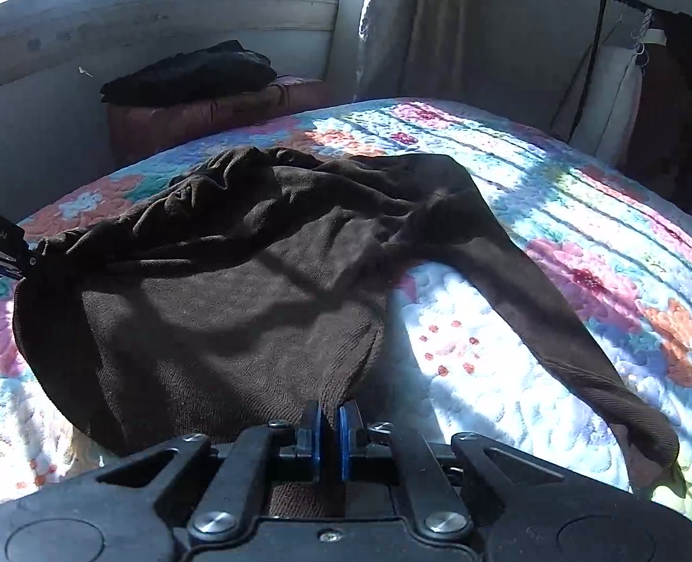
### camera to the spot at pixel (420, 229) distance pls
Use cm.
37.6

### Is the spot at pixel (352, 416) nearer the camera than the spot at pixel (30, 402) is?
yes

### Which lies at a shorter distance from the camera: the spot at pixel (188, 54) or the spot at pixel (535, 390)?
spot at pixel (535, 390)

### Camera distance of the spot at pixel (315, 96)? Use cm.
80.2

